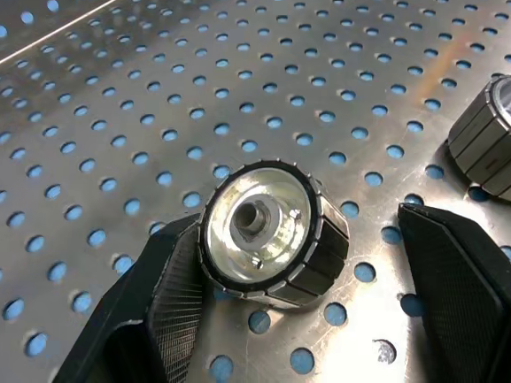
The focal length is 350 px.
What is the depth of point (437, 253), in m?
0.085
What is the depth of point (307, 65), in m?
0.158
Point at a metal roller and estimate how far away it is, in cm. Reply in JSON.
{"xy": [501, 140], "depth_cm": 9.5}
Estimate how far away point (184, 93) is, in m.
0.153
